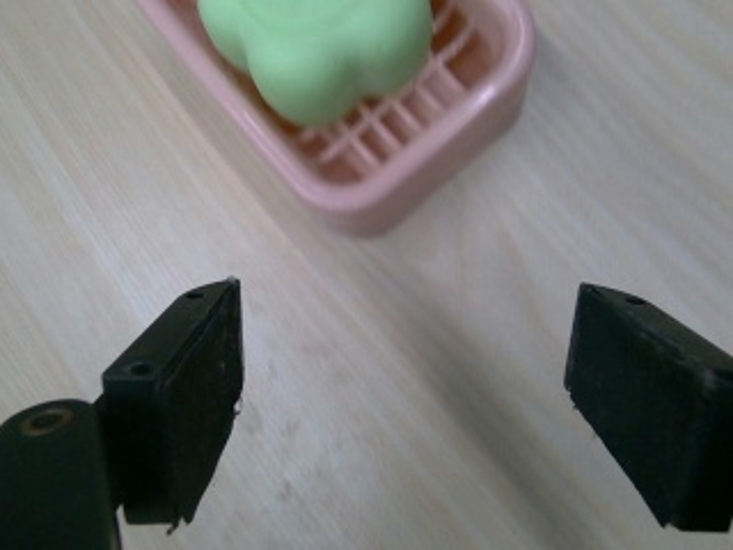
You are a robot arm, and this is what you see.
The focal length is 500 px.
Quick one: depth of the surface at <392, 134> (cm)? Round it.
~16 cm

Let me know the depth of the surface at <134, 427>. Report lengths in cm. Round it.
~7 cm

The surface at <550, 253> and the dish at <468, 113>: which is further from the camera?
the surface at <550, 253>

